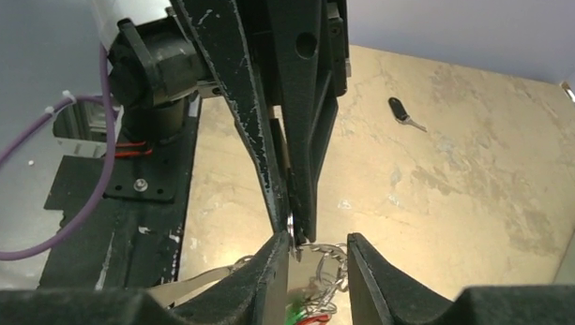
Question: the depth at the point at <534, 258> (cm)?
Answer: 49.9 cm

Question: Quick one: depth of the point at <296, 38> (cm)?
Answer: 14.9 cm

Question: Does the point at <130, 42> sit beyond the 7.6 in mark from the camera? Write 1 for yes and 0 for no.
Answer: 1

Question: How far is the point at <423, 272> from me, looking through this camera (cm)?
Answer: 45.5 cm

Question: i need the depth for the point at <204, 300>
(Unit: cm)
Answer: 8.5 cm

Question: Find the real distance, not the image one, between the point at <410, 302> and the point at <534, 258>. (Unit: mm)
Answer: 524 mm

